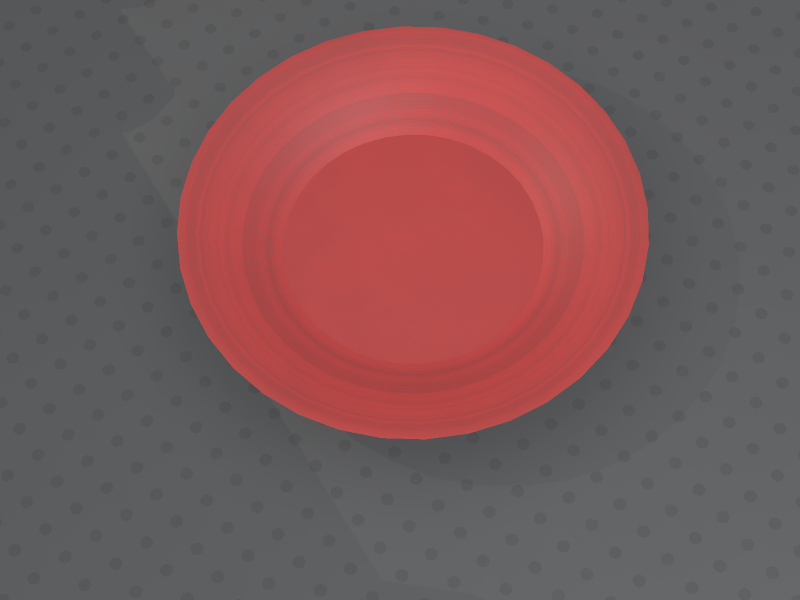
(1) Find the depth of the plate at pixel <413, 232>. (in meters) A rough figure will do.
Solution: about 0.71 m
(2) What's the distance from my viewpoint to the spot at pixel <361, 283>? (in meters) A rough figure will do.
Solution: about 0.70 m
(3) Find the depth of the spot at pixel <352, 89>. (in meters) A rough figure will do.
Solution: about 0.73 m
(4) What's the camera's distance to the spot at pixel <432, 51>? (in meters) A rough figure will do.
Solution: about 0.73 m
